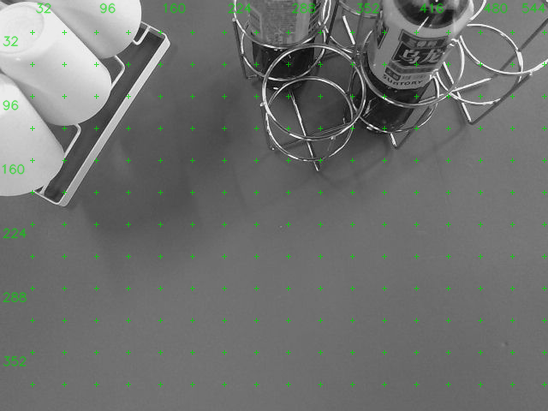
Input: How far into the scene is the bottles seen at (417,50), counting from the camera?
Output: 28.2 centimetres
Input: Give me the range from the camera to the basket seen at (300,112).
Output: 45.2 centimetres
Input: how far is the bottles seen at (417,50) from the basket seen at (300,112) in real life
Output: 18.4 centimetres
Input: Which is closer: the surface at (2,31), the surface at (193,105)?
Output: The surface at (2,31)
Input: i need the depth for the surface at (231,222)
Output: 43.4 centimetres
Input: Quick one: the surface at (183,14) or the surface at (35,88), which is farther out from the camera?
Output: The surface at (183,14)
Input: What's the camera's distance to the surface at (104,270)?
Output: 43.1 centimetres
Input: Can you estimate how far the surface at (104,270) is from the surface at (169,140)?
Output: 15.9 centimetres
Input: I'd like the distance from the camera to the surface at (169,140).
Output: 45.3 centimetres
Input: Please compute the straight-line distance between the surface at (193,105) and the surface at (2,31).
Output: 20.4 centimetres
